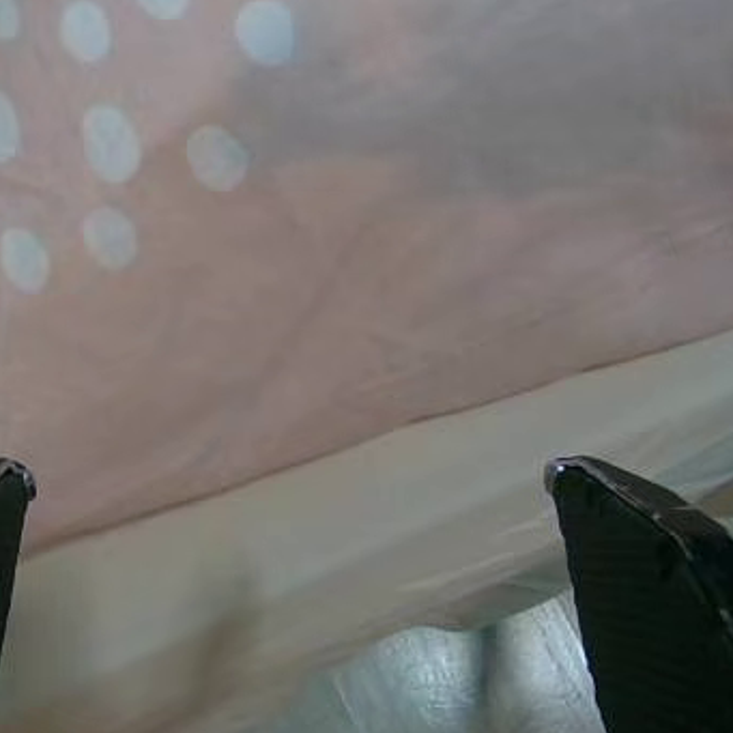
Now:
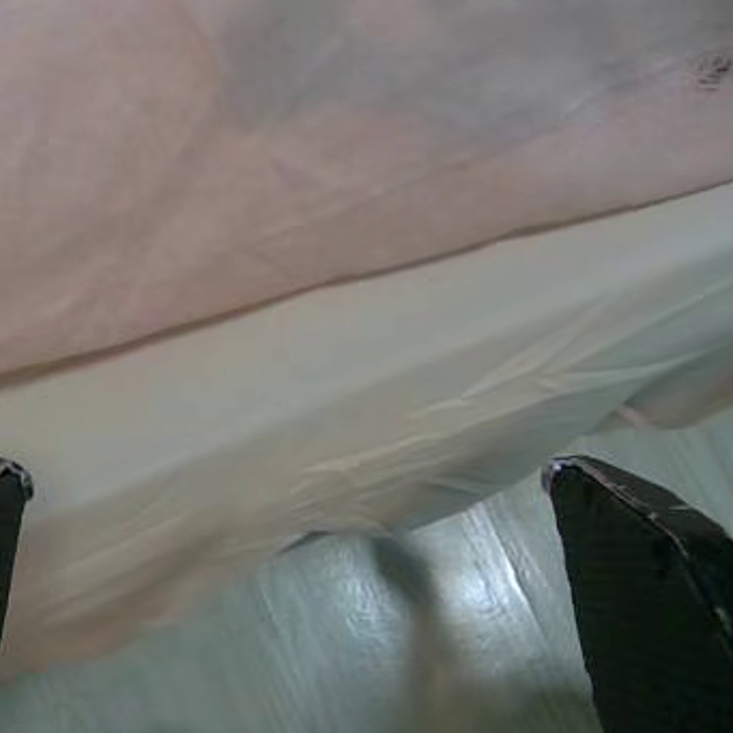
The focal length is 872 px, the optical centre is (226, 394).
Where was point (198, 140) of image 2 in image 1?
[303, 321]
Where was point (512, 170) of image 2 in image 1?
[576, 323]
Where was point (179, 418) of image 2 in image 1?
[281, 547]
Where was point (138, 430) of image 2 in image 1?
[245, 560]
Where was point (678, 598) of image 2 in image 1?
on the gripper
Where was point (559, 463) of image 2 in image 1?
on the gripper
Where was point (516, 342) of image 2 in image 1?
hidden
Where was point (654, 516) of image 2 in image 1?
on the gripper
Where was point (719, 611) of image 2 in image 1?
on the gripper
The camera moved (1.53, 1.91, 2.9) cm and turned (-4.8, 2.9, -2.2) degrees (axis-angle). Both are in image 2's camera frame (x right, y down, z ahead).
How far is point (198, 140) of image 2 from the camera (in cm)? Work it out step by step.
In image 1: (303, 321)
Lens distortion: small
Without the rotation = (303, 321) rotated by (4.8, -2.9, 2.2) degrees = (263, 249)
Shift in y = 249 - 140 = 109 px
Pixels from centre = 249 - 394 = -145 px
Depth = (focal length * move down - pixels from centre * move ahead) / shift = (872 * 1.91 - (-145) * 2.9) / 109 = (1665.52 - (-420.5)) / 109 = 2086.02 / 109 = 19.1 cm
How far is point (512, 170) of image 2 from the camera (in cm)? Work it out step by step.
In image 1: (576, 323)
Lens distortion: small
Without the rotation = (576, 323) rotated by (4.8, -2.9, 2.2) degrees = (533, 263)
Shift in y = 263 - 170 = 93 px
Pixels from centre = 263 - 394 = -131 px
Depth = (focal length * move down - pixels from centre * move ahead) / shift = (872 * 1.91 - (-131) * 2.9) / 93 = (1665.52 - (-379.9)) / 93 = 2045.42 / 93 = 22.0 cm
